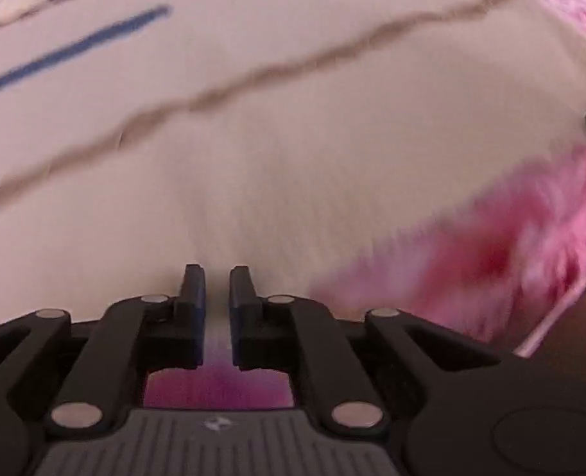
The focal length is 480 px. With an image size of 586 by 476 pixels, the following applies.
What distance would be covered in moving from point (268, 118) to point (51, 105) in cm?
12.3

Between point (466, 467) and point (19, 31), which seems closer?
point (466, 467)

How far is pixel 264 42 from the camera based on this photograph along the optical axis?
0.254 metres

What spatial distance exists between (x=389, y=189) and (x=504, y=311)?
2.79 inches

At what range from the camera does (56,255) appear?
174mm

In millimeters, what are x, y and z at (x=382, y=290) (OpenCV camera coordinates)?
(33, 20, 176)

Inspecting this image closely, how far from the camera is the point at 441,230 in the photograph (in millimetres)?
191

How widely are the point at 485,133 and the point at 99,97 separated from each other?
0.197 meters

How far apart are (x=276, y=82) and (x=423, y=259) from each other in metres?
0.114

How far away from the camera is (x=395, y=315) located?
100 millimetres

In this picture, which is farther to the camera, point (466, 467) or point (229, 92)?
point (229, 92)

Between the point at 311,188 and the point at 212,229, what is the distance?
0.140 ft

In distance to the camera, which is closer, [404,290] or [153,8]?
[404,290]

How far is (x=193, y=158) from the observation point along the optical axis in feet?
0.656

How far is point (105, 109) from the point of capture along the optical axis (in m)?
0.225

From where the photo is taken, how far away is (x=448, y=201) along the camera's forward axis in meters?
0.192

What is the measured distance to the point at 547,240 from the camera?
0.652ft

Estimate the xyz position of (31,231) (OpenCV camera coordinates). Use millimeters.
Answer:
(-108, 0, 180)

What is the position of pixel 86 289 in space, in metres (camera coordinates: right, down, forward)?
(-0.075, 0.021, 0.165)

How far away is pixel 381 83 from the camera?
8.97 inches

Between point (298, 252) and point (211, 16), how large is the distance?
0.609 feet

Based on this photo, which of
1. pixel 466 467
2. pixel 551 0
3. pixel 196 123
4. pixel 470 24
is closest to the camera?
pixel 466 467

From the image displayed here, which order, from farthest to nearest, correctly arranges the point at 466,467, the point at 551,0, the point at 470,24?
the point at 551,0, the point at 470,24, the point at 466,467
